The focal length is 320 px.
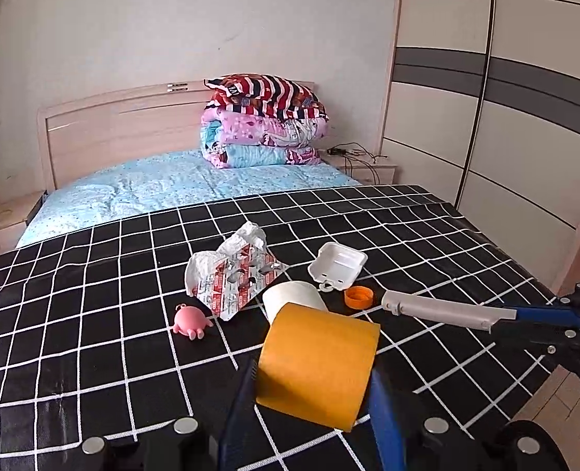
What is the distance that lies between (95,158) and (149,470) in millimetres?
2047

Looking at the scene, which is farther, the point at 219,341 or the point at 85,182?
the point at 85,182

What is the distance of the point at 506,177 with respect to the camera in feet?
5.051

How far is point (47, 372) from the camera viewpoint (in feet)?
0.695

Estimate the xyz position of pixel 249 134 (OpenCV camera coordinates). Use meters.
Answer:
(-0.212, -0.529, 1.588)

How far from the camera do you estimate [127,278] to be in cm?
34.1

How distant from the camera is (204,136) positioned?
1826mm

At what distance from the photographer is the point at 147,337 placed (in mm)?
267

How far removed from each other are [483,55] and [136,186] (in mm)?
2098

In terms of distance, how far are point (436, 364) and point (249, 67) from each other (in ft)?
6.653

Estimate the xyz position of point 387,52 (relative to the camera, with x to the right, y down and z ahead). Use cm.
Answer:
(72.3, -147.6, 212.8)

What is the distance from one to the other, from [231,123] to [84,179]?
94.4 centimetres

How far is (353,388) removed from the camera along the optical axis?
0.324 ft

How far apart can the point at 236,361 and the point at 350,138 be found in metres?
2.348

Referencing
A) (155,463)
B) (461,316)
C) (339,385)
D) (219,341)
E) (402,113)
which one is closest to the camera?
(155,463)

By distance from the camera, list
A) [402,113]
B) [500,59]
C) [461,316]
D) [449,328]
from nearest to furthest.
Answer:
[461,316]
[449,328]
[500,59]
[402,113]

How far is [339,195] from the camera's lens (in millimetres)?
582

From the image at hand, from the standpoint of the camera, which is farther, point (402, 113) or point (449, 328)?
point (402, 113)

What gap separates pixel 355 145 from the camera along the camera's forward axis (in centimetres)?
238.7

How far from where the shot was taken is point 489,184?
5.444 feet

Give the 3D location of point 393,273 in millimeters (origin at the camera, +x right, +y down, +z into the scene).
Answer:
(129, 45, 382)

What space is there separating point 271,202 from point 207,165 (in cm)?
123.6

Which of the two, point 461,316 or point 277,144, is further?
point 277,144
